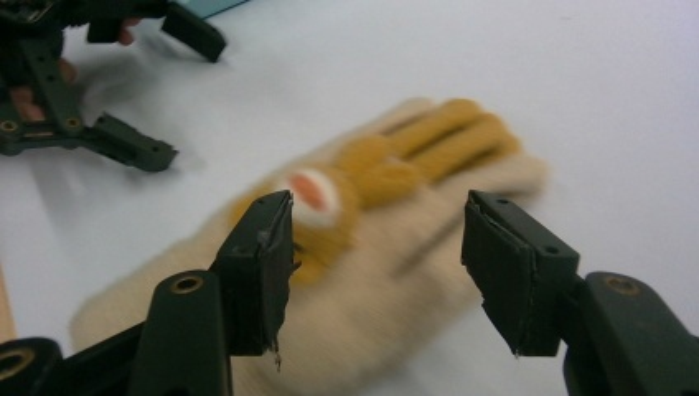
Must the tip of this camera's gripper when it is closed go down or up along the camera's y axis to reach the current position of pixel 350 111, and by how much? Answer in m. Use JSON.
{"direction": "up", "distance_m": 0.060}

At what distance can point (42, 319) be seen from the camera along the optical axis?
16.6 cm

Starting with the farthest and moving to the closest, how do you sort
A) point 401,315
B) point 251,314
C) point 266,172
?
point 266,172 > point 401,315 > point 251,314

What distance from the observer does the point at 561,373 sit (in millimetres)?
140

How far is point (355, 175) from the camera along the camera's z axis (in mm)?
171

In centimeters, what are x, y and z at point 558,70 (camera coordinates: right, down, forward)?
(13.4, -8.2, 22.8)

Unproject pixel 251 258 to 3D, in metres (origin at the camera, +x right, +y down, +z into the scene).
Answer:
(-0.019, 0.012, 0.068)

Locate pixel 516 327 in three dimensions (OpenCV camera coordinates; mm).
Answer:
(35, 27, 74)

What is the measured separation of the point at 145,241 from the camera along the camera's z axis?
0.184 m

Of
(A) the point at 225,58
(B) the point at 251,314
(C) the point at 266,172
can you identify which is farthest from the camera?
(A) the point at 225,58

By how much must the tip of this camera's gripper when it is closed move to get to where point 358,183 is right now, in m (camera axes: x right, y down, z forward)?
(-0.004, -0.013, 0.057)

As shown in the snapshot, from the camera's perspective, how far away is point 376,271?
0.524 ft

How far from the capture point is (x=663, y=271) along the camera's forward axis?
0.523 ft

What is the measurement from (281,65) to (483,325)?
0.668ft

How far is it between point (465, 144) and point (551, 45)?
12.3 cm

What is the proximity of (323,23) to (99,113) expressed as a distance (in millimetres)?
167

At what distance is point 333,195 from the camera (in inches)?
6.24

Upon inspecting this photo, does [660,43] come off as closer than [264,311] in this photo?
No

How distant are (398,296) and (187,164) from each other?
0.141 m

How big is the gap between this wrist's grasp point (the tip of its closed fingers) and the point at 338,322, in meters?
0.060

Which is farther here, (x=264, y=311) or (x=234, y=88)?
(x=234, y=88)

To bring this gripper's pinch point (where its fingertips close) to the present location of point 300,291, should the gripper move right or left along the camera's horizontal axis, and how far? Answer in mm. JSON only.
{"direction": "left", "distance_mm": 29}

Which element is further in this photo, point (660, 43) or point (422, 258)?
point (660, 43)

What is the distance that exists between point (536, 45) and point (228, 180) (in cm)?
22.1

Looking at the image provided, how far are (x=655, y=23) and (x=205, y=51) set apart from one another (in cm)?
31.1

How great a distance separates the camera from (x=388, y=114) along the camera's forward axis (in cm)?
21.6

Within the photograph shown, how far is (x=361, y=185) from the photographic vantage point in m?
0.169
